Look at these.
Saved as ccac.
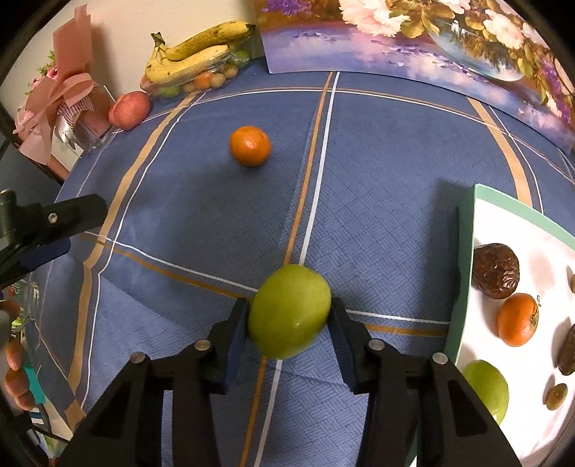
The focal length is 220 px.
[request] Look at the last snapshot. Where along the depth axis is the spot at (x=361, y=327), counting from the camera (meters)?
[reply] 0.089 m
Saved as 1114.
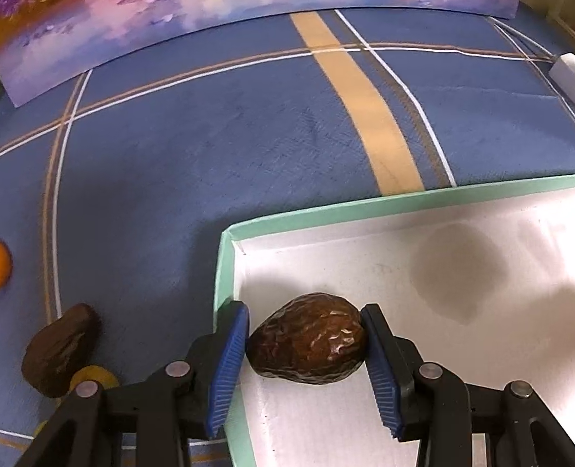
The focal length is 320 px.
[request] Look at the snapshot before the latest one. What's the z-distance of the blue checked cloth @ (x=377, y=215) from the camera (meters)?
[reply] 0.138 m
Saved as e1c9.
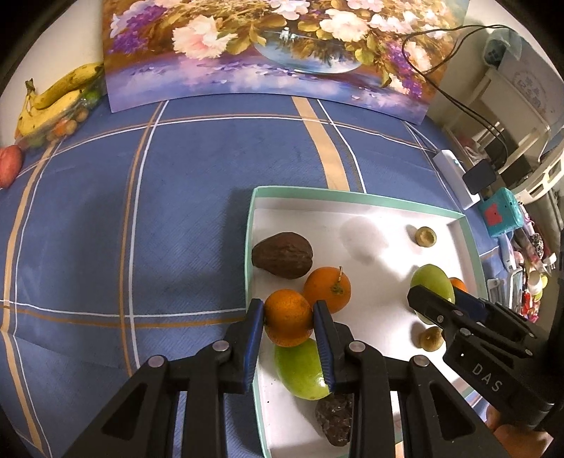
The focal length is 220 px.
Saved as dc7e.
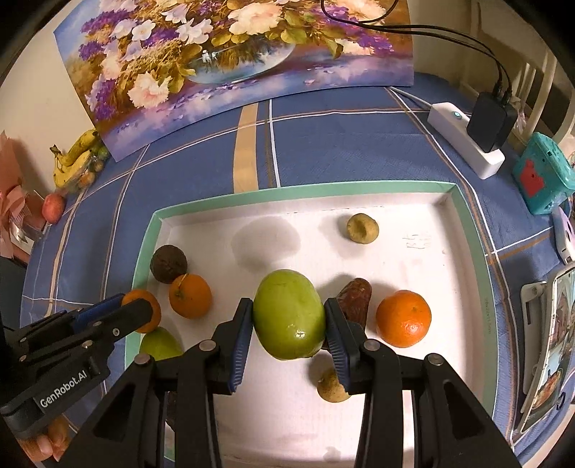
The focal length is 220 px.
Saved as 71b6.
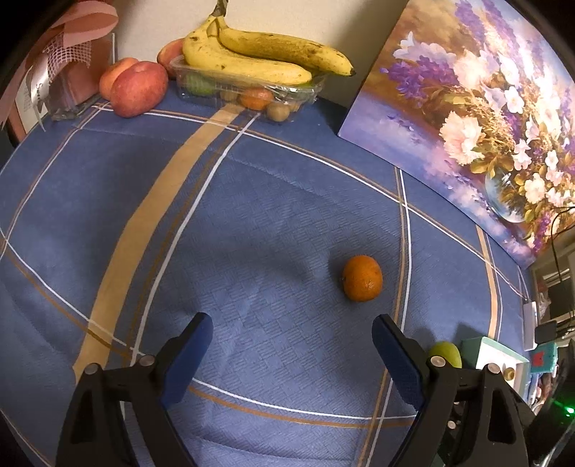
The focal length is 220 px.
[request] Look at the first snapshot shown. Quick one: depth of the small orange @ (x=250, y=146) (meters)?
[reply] 0.157 m
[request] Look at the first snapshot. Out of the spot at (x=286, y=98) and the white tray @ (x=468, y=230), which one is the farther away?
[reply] the spot at (x=286, y=98)
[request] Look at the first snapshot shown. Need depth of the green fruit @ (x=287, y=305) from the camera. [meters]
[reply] 0.097 m
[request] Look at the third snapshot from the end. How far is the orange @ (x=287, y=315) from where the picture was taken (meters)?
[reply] 0.112 m
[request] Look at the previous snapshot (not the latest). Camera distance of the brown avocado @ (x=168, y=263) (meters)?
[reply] 0.167 m
